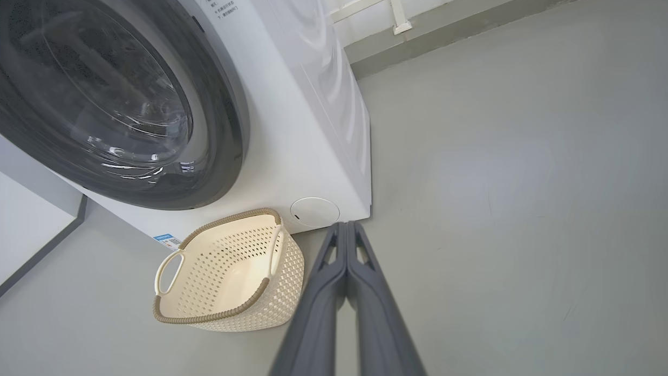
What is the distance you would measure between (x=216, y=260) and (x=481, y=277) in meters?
0.533

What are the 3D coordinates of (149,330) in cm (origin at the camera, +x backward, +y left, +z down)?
(-60.0, 42.6, 33.1)

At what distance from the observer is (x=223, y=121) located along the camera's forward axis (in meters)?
0.343

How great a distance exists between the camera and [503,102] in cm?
59.8

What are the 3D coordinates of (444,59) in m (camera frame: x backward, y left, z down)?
(-0.862, -0.368, -0.428)

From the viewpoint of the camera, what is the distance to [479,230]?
416mm

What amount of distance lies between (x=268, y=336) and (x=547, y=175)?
550 millimetres

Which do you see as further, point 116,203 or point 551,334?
point 116,203

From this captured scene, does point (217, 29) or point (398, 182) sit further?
point (398, 182)

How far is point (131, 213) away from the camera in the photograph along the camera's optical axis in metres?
0.578

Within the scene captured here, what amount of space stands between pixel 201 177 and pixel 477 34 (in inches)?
38.98

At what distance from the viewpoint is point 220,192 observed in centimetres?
44.9

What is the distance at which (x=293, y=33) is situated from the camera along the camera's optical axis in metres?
0.370

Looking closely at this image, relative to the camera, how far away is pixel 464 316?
1.114 feet

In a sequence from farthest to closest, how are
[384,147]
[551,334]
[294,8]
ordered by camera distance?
[384,147] → [294,8] → [551,334]

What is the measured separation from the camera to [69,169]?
0.448 metres

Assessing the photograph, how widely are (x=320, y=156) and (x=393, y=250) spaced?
20.9 cm

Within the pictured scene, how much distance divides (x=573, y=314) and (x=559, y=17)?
35.04 inches

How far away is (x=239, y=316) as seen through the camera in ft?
1.249

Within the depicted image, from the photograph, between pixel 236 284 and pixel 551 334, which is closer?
pixel 551 334

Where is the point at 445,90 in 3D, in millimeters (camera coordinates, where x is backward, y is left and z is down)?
(-736, -318, -275)

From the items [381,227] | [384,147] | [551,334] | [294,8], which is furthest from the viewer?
[384,147]

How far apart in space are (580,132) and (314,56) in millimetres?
492
